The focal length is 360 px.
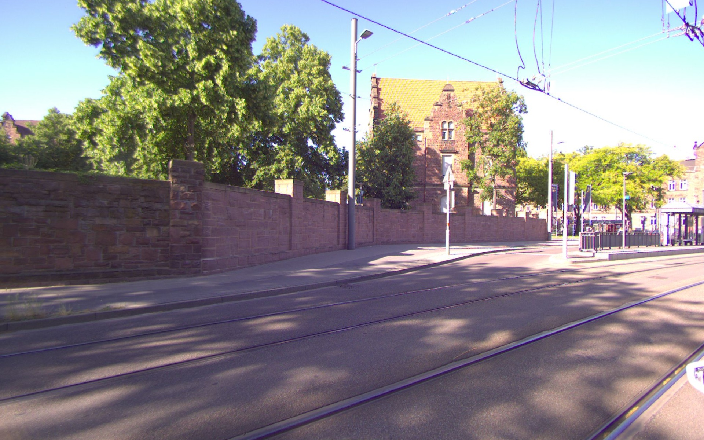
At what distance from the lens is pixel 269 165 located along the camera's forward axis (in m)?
32.4

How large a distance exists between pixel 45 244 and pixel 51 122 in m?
71.0

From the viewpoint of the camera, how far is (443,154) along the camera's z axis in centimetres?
4371

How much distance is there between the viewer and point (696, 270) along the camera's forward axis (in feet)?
41.0

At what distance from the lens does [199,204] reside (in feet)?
30.1

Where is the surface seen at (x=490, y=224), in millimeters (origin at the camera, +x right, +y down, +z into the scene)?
(11318, 157, 30129)

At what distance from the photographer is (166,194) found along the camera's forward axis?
28.7 feet

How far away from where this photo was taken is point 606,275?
11.0 m

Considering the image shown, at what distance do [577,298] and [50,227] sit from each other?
1108cm

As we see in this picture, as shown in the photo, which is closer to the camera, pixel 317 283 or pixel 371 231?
pixel 317 283

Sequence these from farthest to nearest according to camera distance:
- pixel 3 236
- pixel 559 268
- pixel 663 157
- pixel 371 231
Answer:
pixel 663 157 → pixel 371 231 → pixel 559 268 → pixel 3 236

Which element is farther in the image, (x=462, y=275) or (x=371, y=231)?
(x=371, y=231)

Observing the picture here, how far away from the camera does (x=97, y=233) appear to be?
26.2ft

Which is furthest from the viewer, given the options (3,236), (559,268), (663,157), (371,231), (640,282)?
(663,157)

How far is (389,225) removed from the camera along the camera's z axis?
22.4 m

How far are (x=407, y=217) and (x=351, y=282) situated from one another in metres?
14.6

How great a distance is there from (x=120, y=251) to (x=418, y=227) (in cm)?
1855

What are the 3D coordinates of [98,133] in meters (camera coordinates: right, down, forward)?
(-10.23, -3.43, 14.42)

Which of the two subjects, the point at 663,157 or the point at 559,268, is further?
the point at 663,157

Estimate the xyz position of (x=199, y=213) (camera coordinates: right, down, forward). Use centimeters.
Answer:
(-392, -23, 911)

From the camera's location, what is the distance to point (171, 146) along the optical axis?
19.2m

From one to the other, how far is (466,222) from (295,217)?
18.1 meters

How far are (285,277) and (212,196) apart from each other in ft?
9.38
